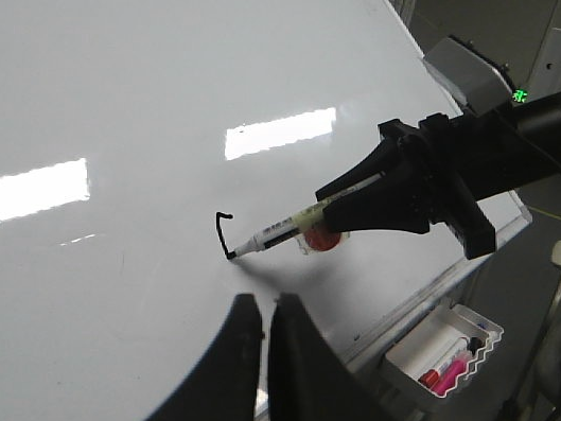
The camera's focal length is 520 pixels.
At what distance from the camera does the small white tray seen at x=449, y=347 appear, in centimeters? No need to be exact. Depth: 76 centimeters.
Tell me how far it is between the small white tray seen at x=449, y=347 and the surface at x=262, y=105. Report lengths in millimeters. Just about 463 millimeters.
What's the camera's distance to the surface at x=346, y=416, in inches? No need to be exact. It's 3 inches away.
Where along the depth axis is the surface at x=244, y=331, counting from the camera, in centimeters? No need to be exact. The surface at x=244, y=331 sits about 9 centimeters away.
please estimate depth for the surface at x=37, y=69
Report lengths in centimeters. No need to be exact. I'd estimate 35 centimeters.
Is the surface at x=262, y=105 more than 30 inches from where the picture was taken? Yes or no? no
